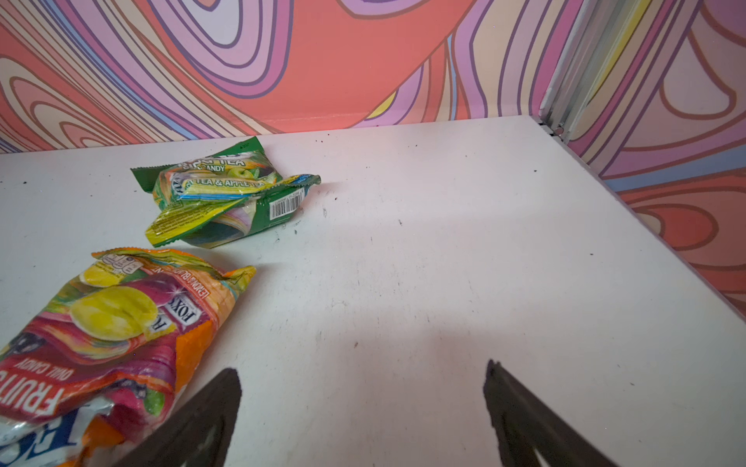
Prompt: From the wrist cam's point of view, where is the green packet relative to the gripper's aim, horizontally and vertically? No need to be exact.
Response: 96mm left and 24mm up

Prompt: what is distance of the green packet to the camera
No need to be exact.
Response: 189mm

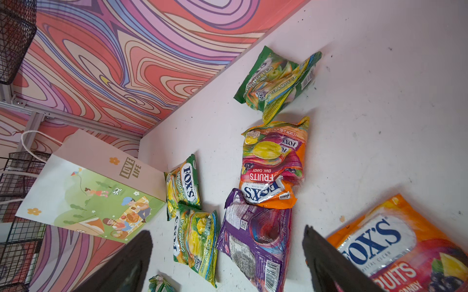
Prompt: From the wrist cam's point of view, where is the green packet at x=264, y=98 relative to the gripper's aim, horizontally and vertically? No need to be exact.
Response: 70mm right and 29mm up

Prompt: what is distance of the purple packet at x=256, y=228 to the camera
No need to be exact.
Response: 246mm

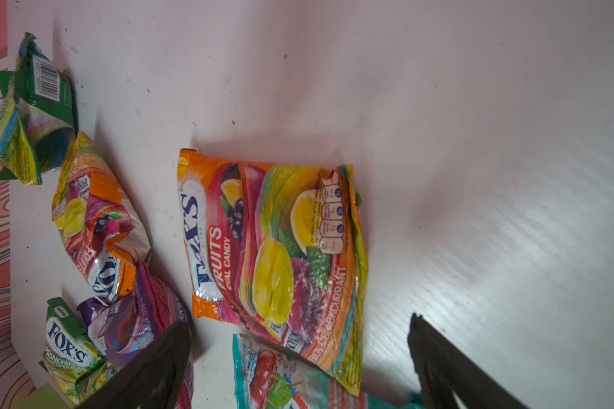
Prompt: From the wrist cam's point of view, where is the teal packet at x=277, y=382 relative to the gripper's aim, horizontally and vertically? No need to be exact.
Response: 11mm left and 102mm down

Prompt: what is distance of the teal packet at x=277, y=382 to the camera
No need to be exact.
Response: 171mm

